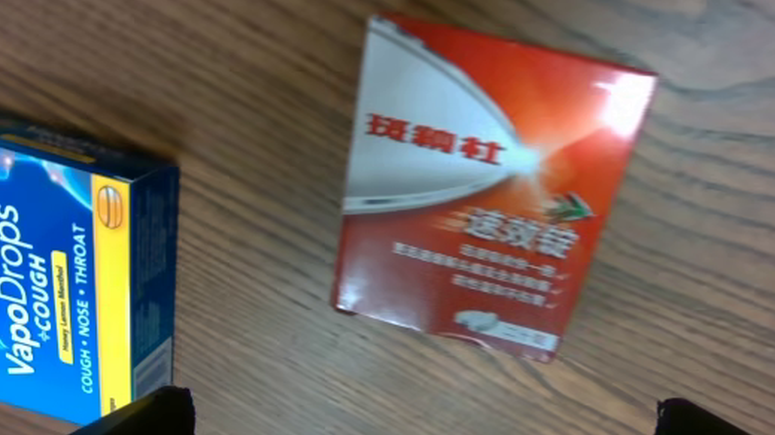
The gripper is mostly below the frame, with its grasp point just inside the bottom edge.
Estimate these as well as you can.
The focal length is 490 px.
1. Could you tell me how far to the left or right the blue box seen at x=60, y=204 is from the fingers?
Left by 116 millimetres
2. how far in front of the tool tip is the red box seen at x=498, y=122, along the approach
55 millimetres
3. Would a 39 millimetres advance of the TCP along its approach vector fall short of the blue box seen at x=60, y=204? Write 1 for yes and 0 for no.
1
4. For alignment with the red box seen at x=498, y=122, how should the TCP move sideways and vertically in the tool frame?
Right by 20 millimetres and up by 46 millimetres
